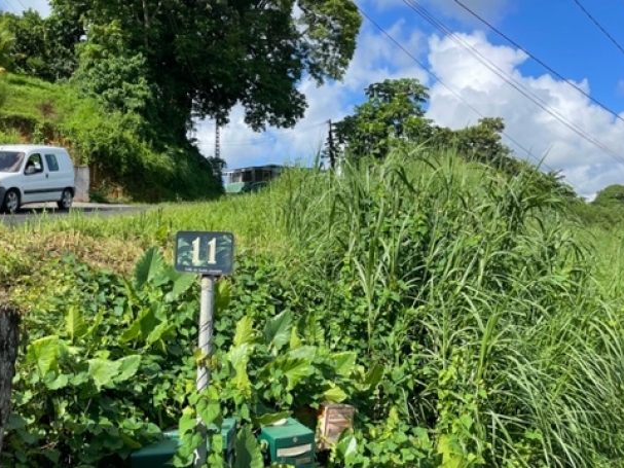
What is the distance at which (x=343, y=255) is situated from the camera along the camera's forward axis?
465cm

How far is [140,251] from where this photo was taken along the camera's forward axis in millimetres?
4608

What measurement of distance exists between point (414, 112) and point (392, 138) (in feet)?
50.9

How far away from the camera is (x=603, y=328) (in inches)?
170

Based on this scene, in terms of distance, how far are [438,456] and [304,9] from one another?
27481mm

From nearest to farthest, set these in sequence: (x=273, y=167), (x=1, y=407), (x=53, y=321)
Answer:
(x=1, y=407)
(x=53, y=321)
(x=273, y=167)

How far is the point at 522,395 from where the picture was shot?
3809 mm

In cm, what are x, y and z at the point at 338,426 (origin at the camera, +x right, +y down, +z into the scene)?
(13, 97, 331)

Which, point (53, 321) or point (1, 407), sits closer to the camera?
point (1, 407)

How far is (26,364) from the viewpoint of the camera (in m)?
2.67

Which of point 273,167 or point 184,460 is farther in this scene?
point 273,167

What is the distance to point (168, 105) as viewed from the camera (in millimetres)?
25638

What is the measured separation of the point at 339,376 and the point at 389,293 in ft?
2.48

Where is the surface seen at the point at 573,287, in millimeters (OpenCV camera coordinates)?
(1772, 363, 4499)

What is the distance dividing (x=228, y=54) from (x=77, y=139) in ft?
21.8

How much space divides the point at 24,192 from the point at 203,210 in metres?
8.52

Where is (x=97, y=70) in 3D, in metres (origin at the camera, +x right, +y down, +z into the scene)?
(-7.70, -5.86, 23.51)

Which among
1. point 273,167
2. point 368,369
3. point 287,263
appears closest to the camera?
point 368,369

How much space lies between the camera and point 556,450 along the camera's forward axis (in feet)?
12.6

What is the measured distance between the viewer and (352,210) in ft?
15.6

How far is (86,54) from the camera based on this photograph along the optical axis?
2365cm

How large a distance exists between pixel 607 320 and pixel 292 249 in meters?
2.19

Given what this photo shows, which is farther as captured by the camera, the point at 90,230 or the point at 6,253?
the point at 90,230
